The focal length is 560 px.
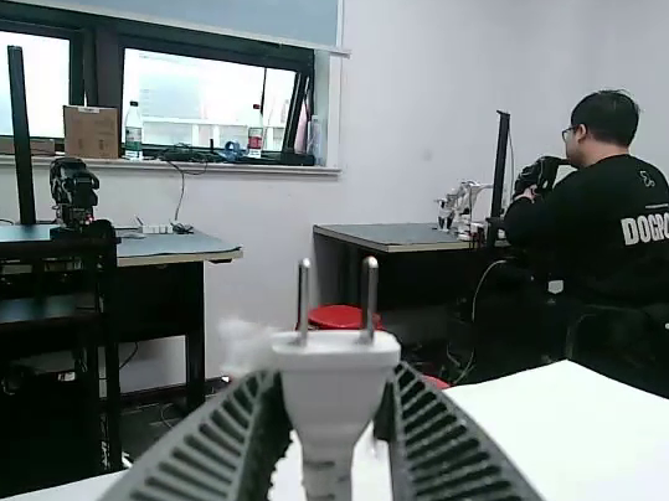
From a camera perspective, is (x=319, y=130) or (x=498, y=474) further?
(x=319, y=130)

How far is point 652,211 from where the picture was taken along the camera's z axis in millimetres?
1380

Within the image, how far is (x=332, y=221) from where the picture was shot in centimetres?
204.1

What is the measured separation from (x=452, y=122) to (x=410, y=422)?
7.315 ft

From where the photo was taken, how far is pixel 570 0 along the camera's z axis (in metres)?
2.37

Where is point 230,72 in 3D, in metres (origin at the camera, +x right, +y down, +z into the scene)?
(-0.342, -0.584, 1.862)

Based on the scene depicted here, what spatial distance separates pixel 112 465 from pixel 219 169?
3.087ft

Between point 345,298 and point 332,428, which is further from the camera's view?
point 345,298

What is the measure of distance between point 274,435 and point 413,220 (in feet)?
6.98

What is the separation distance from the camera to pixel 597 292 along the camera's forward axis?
4.776ft

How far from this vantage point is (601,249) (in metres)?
1.43

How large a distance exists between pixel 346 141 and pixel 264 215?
40.2 centimetres

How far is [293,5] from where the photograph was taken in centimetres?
181.4

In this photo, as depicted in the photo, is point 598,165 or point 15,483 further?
point 598,165

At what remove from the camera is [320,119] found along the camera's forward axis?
1980 millimetres

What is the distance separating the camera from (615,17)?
2189 mm

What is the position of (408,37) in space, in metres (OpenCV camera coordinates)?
(0.273, -0.778, 2.073)

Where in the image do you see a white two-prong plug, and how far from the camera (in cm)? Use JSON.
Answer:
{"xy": [334, 375], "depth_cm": 10.7}
